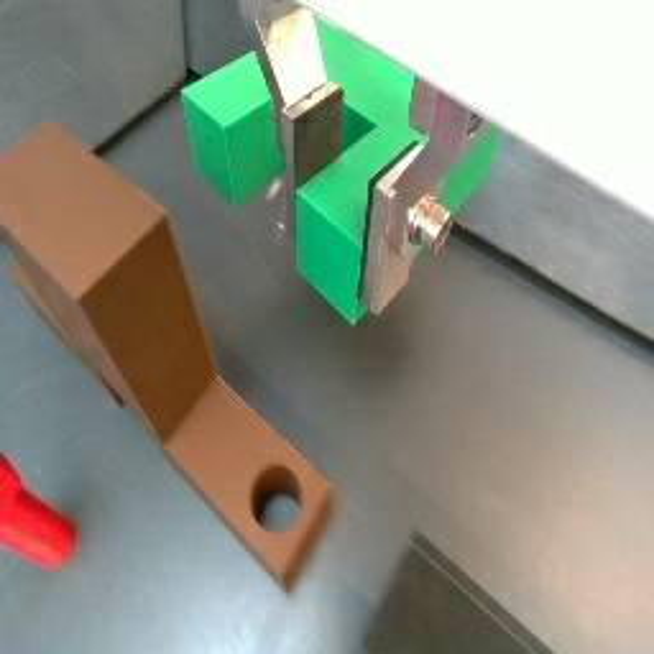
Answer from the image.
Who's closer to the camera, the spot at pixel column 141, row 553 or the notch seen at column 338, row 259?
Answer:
the notch seen at column 338, row 259
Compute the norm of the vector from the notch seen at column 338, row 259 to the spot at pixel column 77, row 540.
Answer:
approximately 14.4 cm
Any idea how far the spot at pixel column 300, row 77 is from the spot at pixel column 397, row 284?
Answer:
approximately 6.1 cm
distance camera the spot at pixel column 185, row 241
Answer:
approximately 24.8 cm
